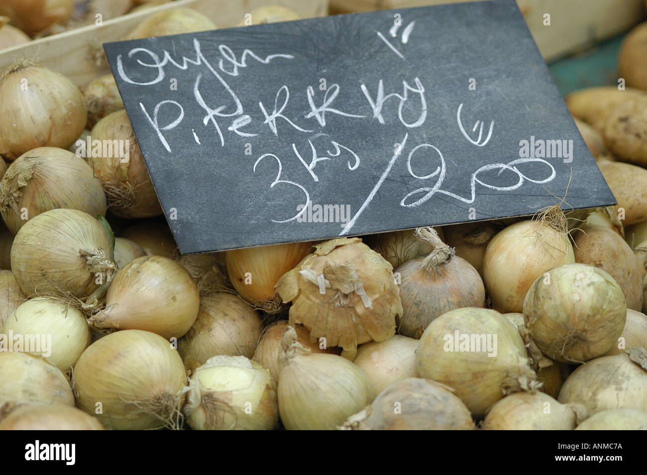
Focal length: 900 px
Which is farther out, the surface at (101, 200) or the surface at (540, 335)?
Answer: the surface at (101, 200)
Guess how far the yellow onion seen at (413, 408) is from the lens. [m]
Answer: 0.599 meters
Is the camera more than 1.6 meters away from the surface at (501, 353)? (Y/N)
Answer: N
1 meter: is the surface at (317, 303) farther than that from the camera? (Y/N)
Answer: N
